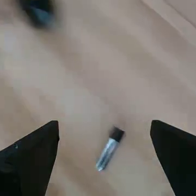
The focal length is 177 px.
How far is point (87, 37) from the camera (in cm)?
21.9
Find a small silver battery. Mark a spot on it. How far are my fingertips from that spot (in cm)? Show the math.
Where the fingertips would meet: pixel (107, 128), depth ~ 10.9 cm
Small silver battery: pixel (107, 148), depth ~ 20.1 cm
Ahead = object depth - fingertip depth = 20.1 - 10.9 = 9.2 cm
Right of the fingertips ~ 0.9 cm
Down from the fingertips ~ 3.9 cm
Straight-line distance = sqrt(ahead**2 + right**2 + down**2) = sqrt(9.2**2 + 0.9**2 + 3.9**2) = 10.0 cm
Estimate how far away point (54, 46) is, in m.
0.217
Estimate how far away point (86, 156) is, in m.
0.200
